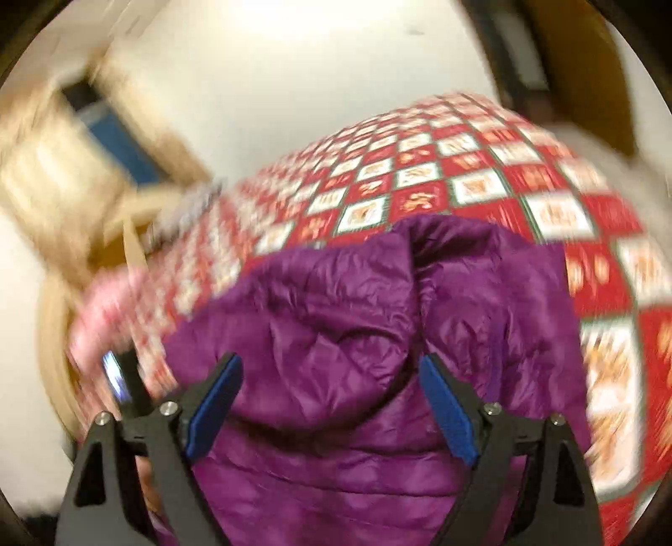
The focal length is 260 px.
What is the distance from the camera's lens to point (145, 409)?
0.625ft

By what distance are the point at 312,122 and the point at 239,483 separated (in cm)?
191.0

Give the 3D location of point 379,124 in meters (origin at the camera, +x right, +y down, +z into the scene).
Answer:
(0.183, -0.582, 0.778)

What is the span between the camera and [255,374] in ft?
0.64

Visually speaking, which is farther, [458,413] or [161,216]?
[161,216]

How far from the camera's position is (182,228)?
4.108 ft

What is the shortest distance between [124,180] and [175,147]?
51.4 centimetres

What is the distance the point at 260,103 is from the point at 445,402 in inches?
78.06

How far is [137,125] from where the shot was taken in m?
1.21

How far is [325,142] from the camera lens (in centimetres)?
92.2

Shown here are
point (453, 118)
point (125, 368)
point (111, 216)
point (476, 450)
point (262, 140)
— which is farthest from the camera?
point (262, 140)

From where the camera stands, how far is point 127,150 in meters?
1.24

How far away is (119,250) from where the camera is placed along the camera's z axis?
1158mm

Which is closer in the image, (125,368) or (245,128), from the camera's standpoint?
(125,368)

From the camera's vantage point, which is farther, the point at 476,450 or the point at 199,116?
the point at 199,116

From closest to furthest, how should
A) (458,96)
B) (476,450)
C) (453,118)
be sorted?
(476,450)
(453,118)
(458,96)

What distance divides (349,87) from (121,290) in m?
1.74

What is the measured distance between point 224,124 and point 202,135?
8.84 inches

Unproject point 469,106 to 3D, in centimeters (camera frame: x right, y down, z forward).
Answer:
(44.0, -56.1, 56.3)

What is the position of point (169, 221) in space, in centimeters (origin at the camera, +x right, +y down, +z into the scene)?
(-88.8, -36.2, 121.8)

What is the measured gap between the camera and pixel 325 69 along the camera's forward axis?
1231mm

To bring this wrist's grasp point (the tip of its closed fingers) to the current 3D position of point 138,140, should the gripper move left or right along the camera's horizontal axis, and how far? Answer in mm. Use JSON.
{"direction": "left", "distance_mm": 1408}

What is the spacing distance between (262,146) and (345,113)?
26.64 inches

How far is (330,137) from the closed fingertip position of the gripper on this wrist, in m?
1.07

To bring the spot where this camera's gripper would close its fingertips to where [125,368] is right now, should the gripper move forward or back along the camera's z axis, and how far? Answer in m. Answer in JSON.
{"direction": "forward", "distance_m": 0.068}

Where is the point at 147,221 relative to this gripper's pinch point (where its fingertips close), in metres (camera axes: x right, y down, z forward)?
(-1.184, -0.465, 1.218)

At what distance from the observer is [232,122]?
156.1cm
